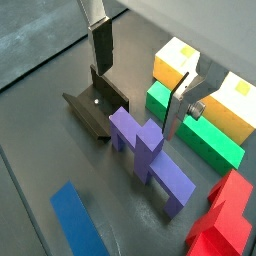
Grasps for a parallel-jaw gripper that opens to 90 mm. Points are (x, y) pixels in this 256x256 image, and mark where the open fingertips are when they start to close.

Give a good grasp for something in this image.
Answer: [[131, 163], [165, 137]]

